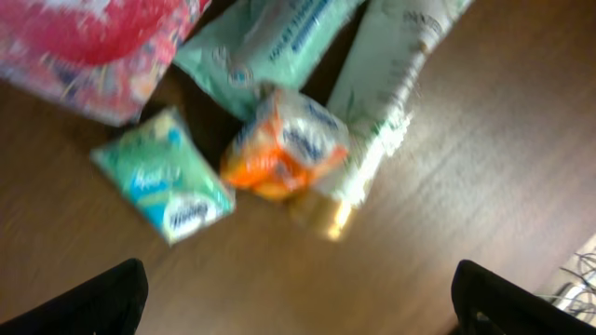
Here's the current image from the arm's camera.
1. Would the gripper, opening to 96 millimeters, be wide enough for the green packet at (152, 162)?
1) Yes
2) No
1
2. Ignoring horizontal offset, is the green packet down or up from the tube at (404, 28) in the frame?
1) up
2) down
2
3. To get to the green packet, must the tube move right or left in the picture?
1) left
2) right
1
